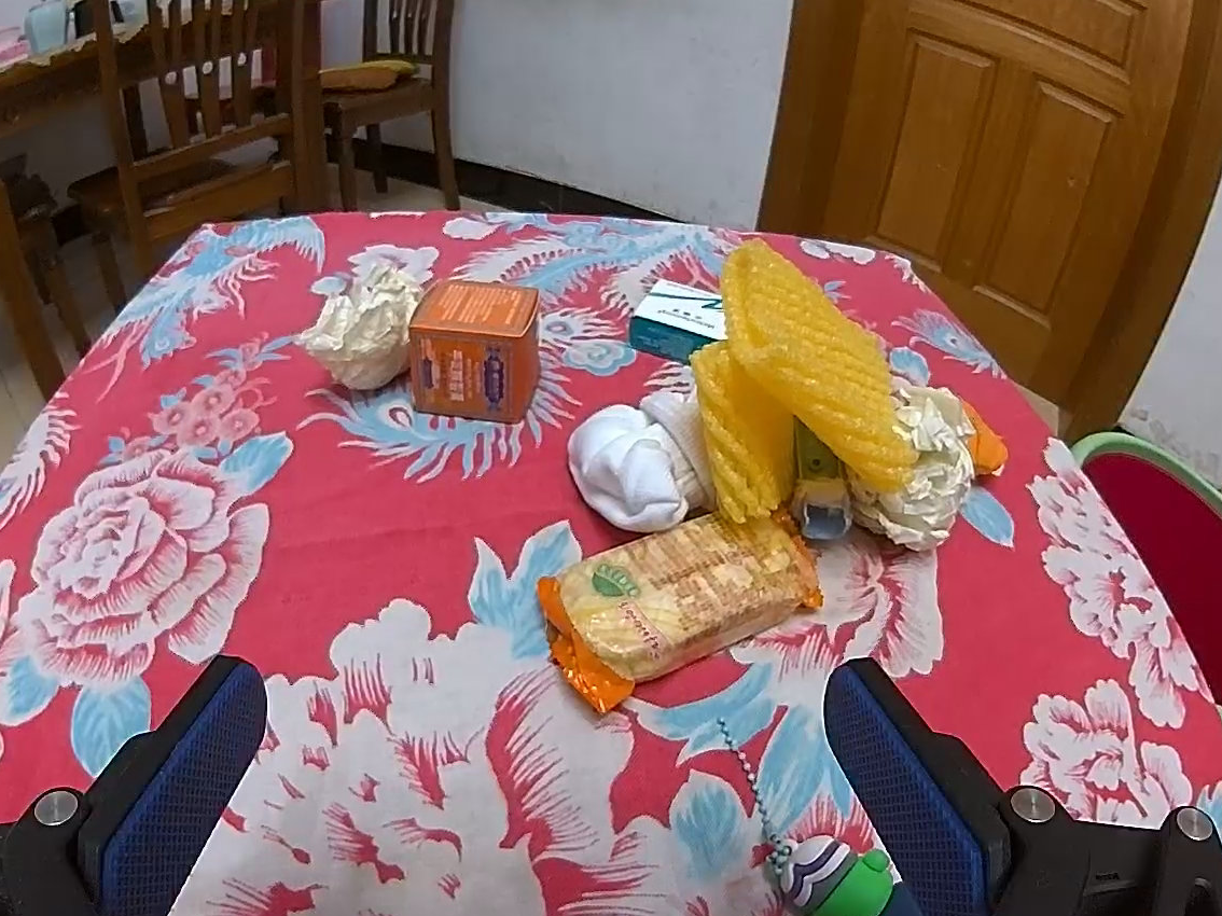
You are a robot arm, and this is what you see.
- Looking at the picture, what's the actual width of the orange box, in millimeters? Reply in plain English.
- Close to 53mm.
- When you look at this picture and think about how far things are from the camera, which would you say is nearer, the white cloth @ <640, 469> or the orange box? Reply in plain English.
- The white cloth, I think.
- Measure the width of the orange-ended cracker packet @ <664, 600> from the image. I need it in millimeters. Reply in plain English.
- 43mm or so.
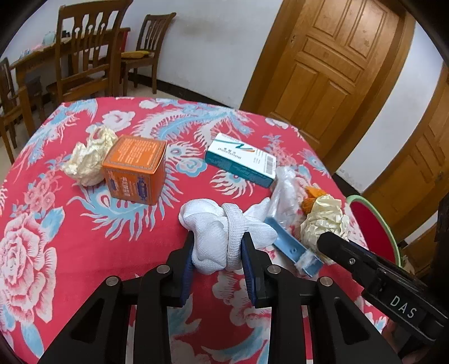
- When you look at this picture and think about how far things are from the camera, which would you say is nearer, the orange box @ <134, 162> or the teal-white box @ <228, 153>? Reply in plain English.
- The orange box, I think.
